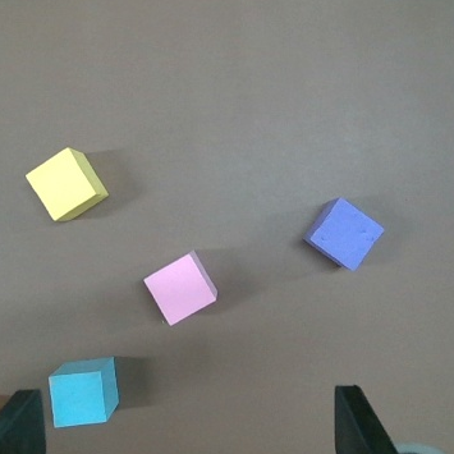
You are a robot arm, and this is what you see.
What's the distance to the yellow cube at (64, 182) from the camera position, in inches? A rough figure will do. 22 in
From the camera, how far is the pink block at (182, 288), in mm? 548 mm
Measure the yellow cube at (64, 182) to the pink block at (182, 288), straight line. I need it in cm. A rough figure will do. 18 cm
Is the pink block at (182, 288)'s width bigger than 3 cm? yes
